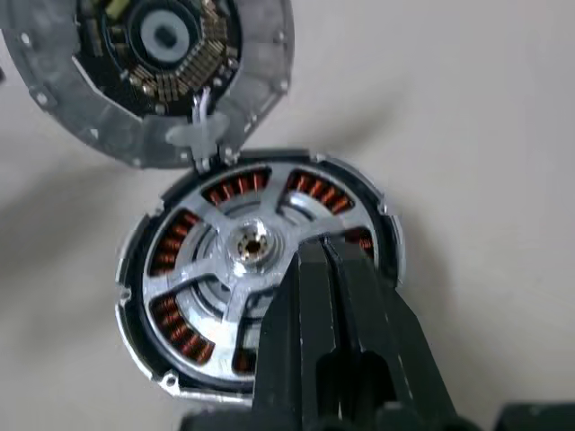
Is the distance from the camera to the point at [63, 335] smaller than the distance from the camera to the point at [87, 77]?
No

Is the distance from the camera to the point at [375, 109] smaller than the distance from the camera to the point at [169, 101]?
No

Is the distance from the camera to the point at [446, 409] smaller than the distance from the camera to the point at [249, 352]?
Yes

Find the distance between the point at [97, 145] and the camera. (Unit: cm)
12.5

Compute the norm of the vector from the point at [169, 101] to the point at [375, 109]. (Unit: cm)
10.7

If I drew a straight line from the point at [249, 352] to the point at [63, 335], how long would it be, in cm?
8.7

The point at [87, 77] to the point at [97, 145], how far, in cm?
2.3

